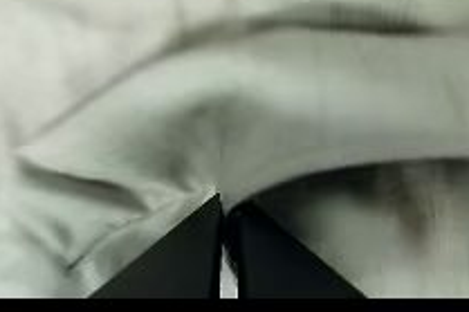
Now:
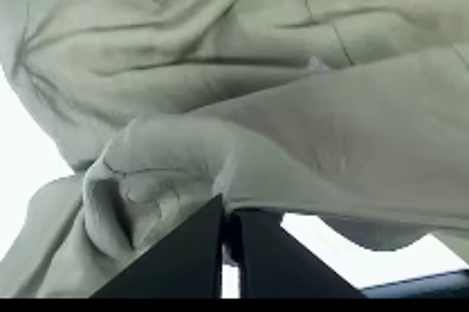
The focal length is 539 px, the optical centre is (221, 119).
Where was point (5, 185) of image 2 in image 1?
out of view
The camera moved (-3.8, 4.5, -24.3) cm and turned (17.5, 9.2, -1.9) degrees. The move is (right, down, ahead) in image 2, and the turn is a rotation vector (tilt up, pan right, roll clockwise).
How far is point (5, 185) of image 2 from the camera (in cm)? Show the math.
In image 1: out of view, so can't triangulate
Depth by eye ≈ 43.2 cm
